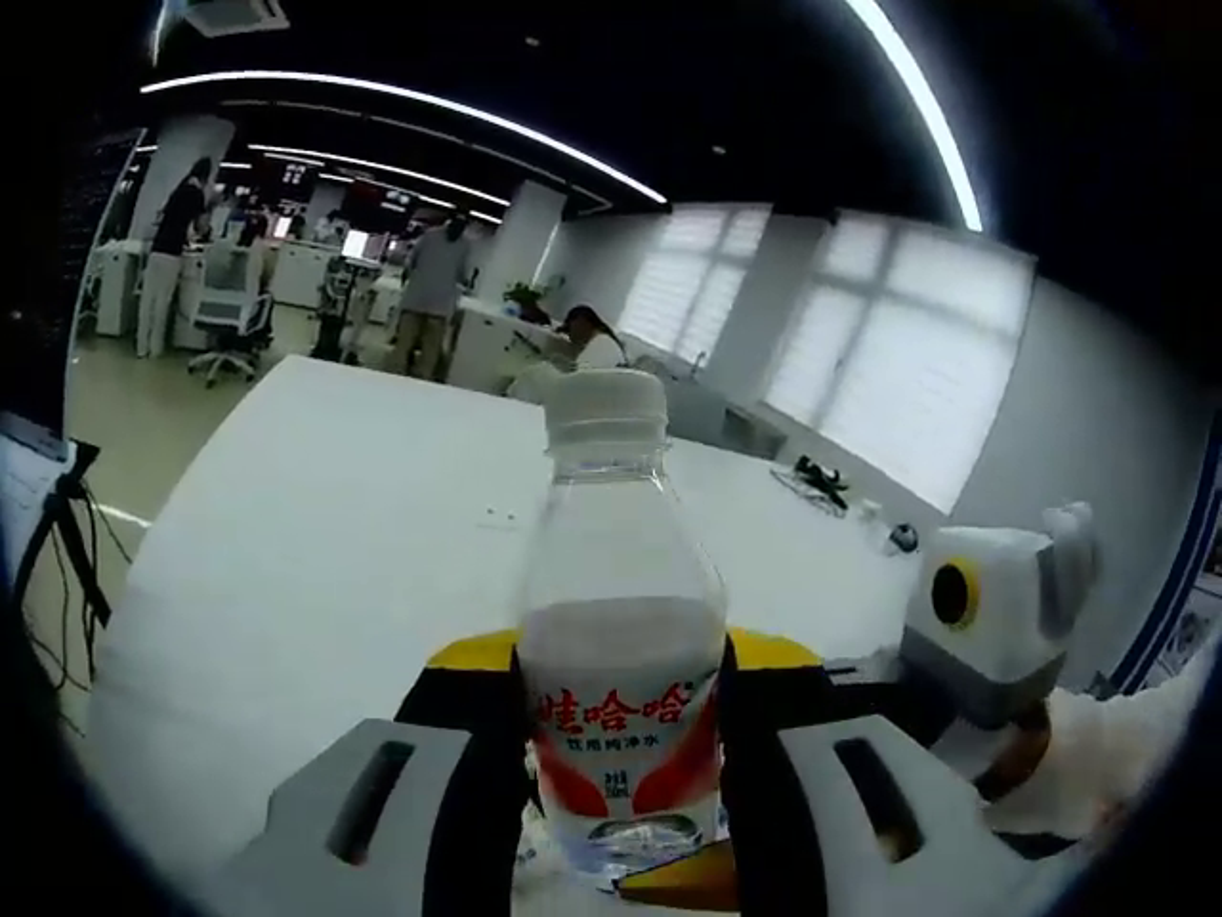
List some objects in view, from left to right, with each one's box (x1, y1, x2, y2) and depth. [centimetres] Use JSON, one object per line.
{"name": "computer monitor", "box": [342, 229, 369, 258], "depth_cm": 239.2}
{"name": "green potted plant", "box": [502, 283, 552, 325], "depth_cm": 369.6}
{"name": "small black object", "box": [794, 455, 848, 512], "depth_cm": 182.7}
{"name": "small black object", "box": [890, 523, 918, 554], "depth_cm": 141.3}

